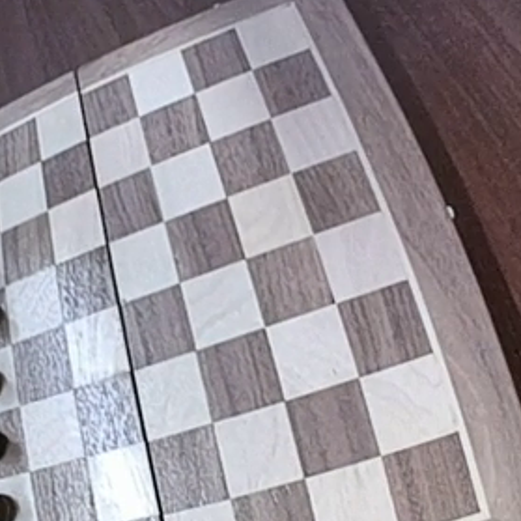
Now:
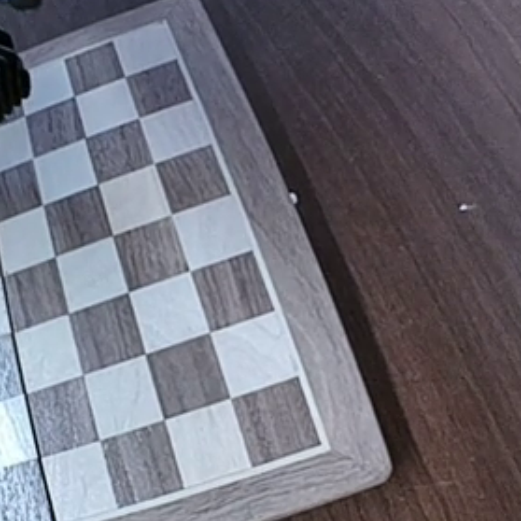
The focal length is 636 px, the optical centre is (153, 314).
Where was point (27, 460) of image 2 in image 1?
[147, 516]
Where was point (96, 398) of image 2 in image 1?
[227, 450]
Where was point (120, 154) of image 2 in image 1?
[251, 161]
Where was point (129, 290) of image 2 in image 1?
[266, 324]
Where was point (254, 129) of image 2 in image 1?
[405, 132]
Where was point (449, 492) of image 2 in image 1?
out of view
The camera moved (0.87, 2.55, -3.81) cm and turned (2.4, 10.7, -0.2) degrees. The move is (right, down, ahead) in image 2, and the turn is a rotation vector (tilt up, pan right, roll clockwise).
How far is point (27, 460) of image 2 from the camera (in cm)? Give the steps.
In image 1: (147, 516)
Lens distortion: too large to triangulate
Estimated depth ≈ 27.5 cm
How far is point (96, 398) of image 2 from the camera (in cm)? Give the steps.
In image 1: (227, 450)
Lens distortion: small
Corrected for the turn = (227, 450) rotated by (-2.4, -10.7, 0.2) degrees = (107, 478)
Disparity in y = 478 − 398 = 80 px
Pixels from centre = 478 − 314 = 164 px
Depth = (focal length × move down − pixels from centre × move ahead) / disparity = (636 × 2.55 − 164 × (-3.81)) / 80 = (1621.8 − (-624.84)) / 80 = 2246.64 / 80 = 28.1 cm
